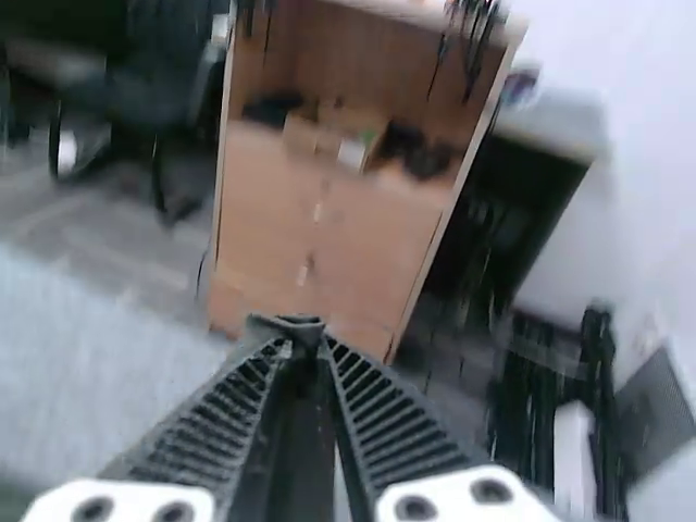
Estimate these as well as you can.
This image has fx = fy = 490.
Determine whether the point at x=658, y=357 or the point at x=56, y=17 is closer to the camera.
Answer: the point at x=658, y=357
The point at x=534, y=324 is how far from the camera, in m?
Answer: 1.40 metres
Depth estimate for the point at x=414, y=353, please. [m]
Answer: 1.32 metres
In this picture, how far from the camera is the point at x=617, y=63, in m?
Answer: 1.15 metres
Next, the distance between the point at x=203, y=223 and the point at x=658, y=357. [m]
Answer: 1.23 metres
